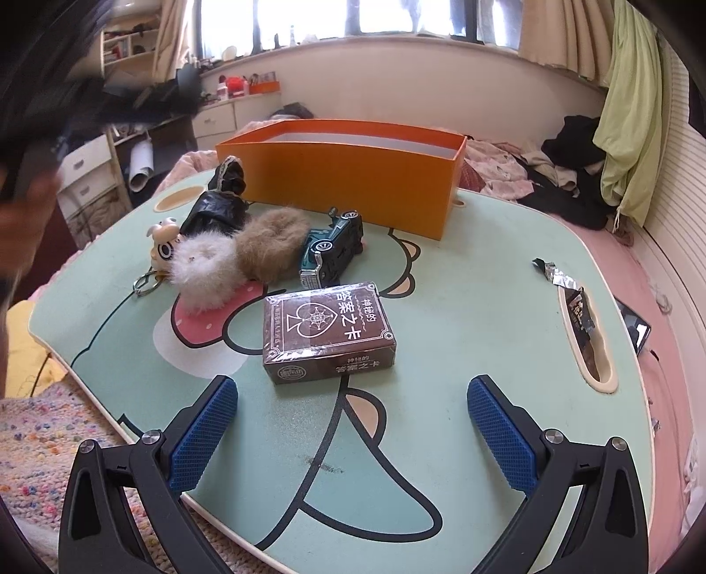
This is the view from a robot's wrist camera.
How do the spot at column 467, row 117 and the white fur scrunchie at pixel column 205, row 273 compare, which is closer to the camera?

The white fur scrunchie at pixel column 205, row 273.

I want to know how far the spot at column 213, row 196 is from the white fur scrunchie at pixel column 205, row 273.

That's roughly 0.090 meters.

Does the camera see the spot at column 213, row 196 from a shorter distance than the spot at column 326, row 254? (Y/N)

N.

in the picture how much farther away the spot at column 161, row 352 is than the spot at column 305, row 497

Looks like 0.046 meters.

Could you estimate how far the spot at column 149, row 183 is from the camera?

Estimated at 1.220 meters.

